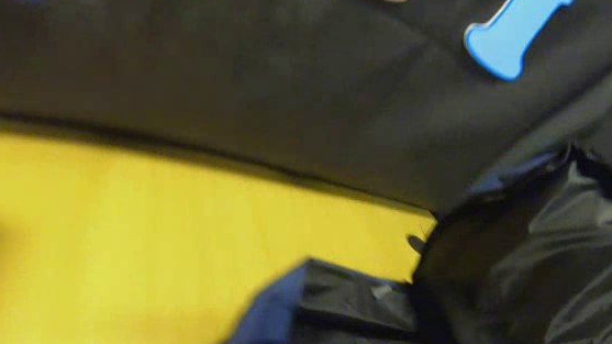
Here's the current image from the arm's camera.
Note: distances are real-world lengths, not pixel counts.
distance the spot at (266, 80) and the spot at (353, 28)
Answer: 11.6 centimeters.
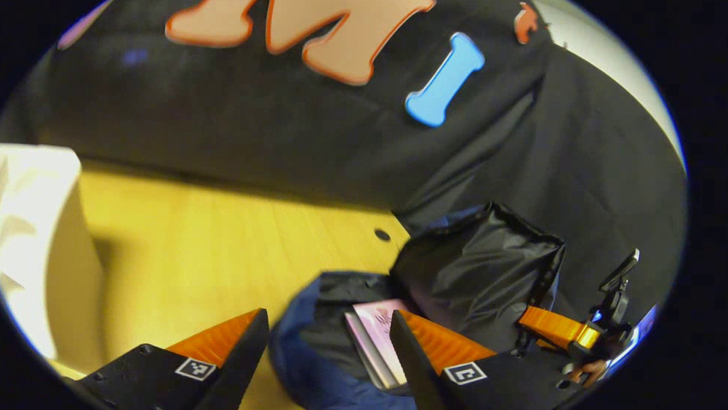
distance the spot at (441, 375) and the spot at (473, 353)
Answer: 2.6 centimeters.
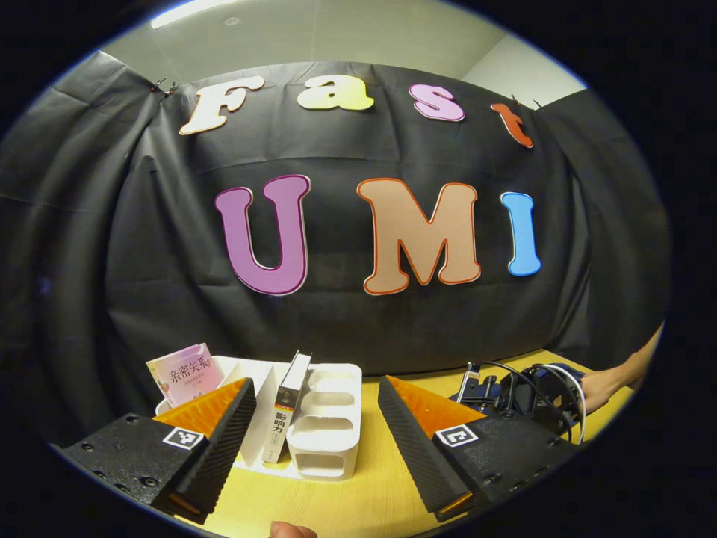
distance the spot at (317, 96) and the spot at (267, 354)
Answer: 91.0 centimeters.
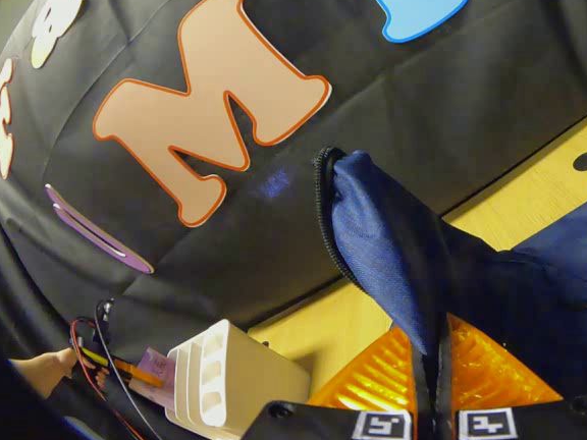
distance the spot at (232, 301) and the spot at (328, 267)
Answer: 20.6 centimeters.
